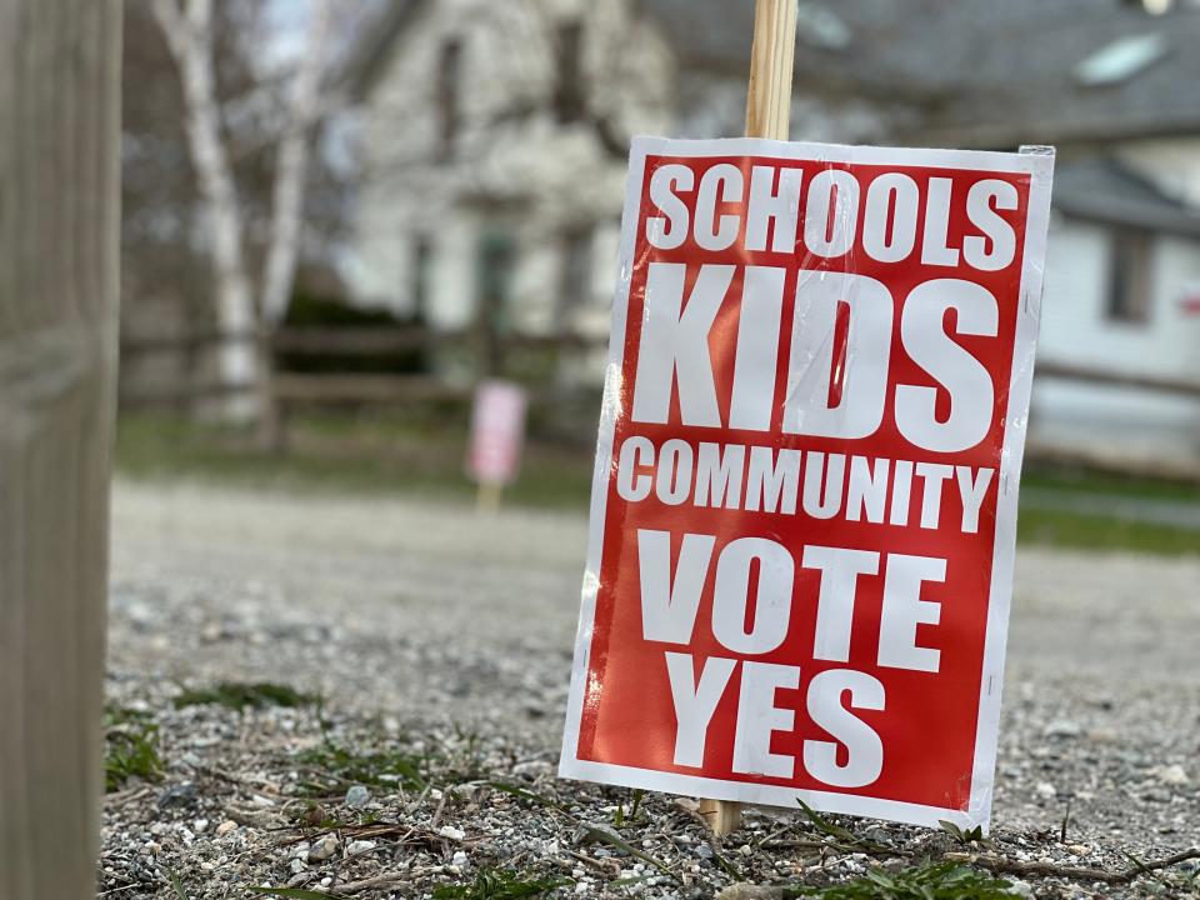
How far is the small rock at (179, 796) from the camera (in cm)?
246.7
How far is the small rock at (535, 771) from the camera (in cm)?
262.3
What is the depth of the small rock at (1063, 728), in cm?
322.3
